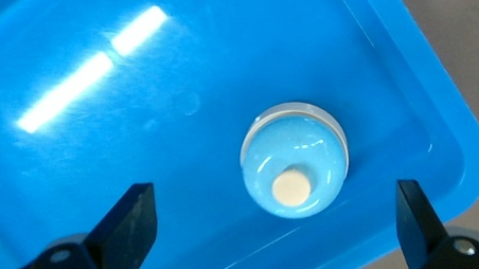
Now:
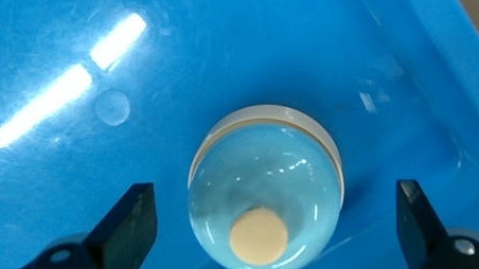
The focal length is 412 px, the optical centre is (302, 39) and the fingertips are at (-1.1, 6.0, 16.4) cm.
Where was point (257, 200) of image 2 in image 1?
[290, 165]
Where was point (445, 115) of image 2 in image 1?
[417, 109]
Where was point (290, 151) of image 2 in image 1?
[312, 134]
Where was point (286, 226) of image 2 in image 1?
[309, 182]
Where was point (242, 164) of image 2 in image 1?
[279, 142]
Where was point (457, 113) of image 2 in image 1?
[425, 109]
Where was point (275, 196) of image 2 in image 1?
[302, 162]
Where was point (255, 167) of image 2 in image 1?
[288, 144]
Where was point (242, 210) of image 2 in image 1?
[280, 171]
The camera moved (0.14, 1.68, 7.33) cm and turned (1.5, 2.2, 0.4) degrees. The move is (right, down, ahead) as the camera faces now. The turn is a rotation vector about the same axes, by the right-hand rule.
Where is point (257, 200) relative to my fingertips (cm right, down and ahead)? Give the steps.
In image 1: (290, 165)
Lens distortion: small
With the camera's turn undone = (290, 165) rotated by (-1.5, -2.2, -0.4) degrees = (275, 177)
Parallax in y = 177 − 200 = -23 px
Pixels from centre = 177 − 39 = 138 px
Depth = (focal length × move down − pixels from centre × move ahead) ÷ parallax = (412 × 1.68 − 138 × 7.33) ÷ (-23) = (692.16 − 1011.54) ÷ (-23) = -319.38 ÷ (-23) = 13.9 cm
Right of the camera = (x − centre x) × depth ÷ focal length = (257 − 302) × 13.9 ÷ 412 = -1.5 cm
Down from the camera = (y − centre y) × depth ÷ focal length = (200 − 39) × 13.9 ÷ 412 = 5.4 cm
From the fingertips = (right, down, depth) − fingertips = (-1.5, 5.4, 13.9) − (-1.1, 6.0, 16.4) = (-0.4, -0.6, -2.5) cm
Would the fingertips close on that exact spot? yes
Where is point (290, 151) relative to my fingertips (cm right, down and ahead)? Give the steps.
In image 1: (312, 134)
Lens distortion: small
With the camera's turn undone = (312, 134) rotated by (-1.5, -2.2, -0.4) degrees = (297, 145)
Parallax in x = 297 − 290 = 7 px, too small to triangulate
Estimated depth ≈ 15.3 cm
Right of the camera = (x − centre x) × depth ÷ focal length = (290 − 302) × 15.3 ÷ 412 = -0.4 cm
Down from the camera = (y − centre y) × depth ÷ focal length = (151 − 39) × 15.3 ÷ 412 = 4.2 cm
From the fingertips = (right, down, depth) − fingertips = (-0.4, 4.2, 15.3) − (-1.1, 6.0, 16.4) = (0.7, -1.8, -1.1) cm
Would the fingertips close on that exact spot? no
